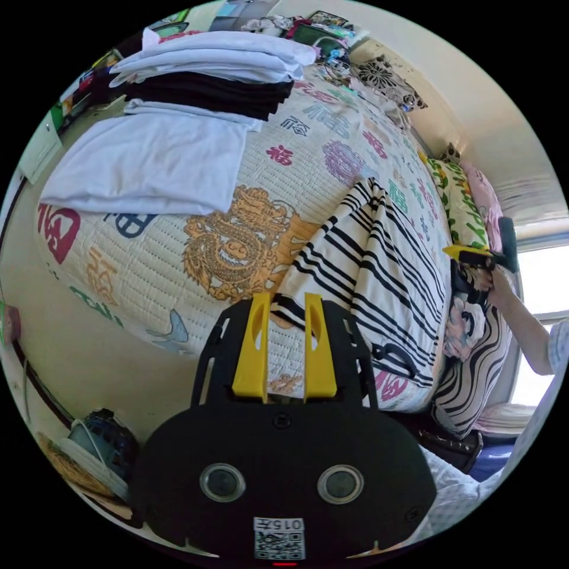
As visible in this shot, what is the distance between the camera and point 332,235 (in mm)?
253

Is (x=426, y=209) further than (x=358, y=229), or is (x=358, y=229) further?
(x=426, y=209)

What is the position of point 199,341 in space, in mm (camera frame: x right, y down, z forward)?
(-99, 59, 166)

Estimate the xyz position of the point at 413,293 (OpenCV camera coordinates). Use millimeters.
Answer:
(300, 9, 331)

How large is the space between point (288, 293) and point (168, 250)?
0.153 metres

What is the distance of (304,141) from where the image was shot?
0.257 m

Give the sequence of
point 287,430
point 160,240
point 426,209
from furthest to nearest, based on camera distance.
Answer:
1. point 426,209
2. point 160,240
3. point 287,430

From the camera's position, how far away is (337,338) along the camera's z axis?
8.3 cm

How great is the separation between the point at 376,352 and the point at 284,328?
0.597 feet

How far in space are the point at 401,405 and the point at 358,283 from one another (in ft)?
1.521

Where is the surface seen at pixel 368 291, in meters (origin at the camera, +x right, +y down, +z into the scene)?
(0.138, 0.004, 0.264)

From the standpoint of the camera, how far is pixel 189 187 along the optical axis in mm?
146

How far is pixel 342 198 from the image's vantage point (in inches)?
10.95

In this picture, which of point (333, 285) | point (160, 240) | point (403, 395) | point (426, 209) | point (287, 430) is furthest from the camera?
point (426, 209)

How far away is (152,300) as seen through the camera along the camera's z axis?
0.468ft

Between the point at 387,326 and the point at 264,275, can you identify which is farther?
the point at 387,326

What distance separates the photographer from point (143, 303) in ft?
0.451

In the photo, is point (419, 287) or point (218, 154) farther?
point (419, 287)

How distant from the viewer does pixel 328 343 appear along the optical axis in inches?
3.16

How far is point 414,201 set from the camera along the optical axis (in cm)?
44.2

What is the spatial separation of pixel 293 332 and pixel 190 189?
21.3cm

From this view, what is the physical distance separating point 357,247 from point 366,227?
0.057 m

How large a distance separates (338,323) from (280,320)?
0.122m
